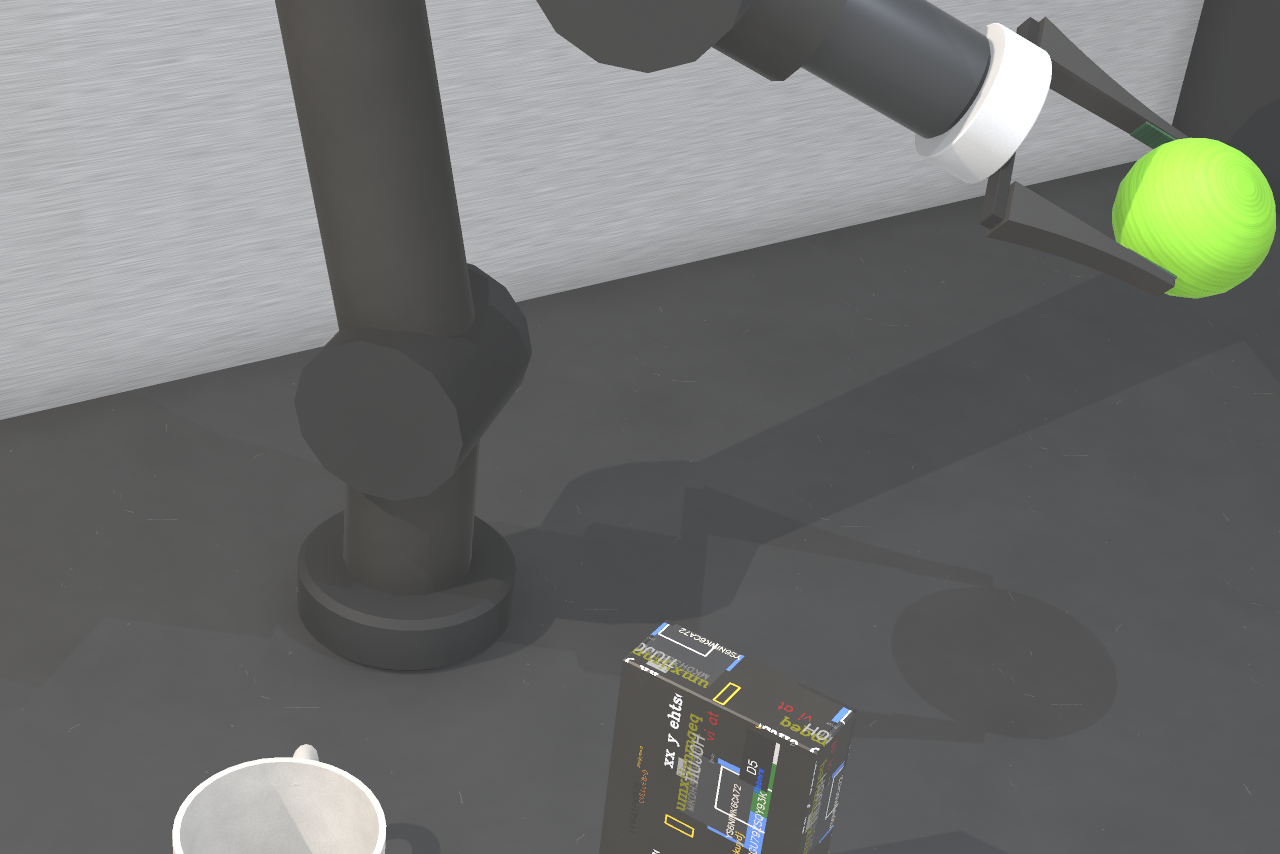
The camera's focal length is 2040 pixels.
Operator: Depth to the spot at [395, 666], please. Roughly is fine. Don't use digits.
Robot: One thousand ninety-seven millimetres
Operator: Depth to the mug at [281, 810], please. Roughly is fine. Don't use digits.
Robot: Nine hundred twenty-five millimetres
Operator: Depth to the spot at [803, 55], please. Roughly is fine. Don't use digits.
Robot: Eight hundred seventeen millimetres
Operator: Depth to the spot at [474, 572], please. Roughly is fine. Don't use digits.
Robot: One thousand one hundred twenty-six millimetres
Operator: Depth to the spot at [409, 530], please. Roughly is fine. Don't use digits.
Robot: One thousand eighty millimetres
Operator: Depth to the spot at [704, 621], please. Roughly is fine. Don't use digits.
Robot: One thousand one hundred sixty-seven millimetres
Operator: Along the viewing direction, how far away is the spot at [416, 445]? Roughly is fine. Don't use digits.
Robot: One thousand twenty-eight millimetres
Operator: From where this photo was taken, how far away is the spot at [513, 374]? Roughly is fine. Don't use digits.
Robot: One thousand seventy-seven millimetres
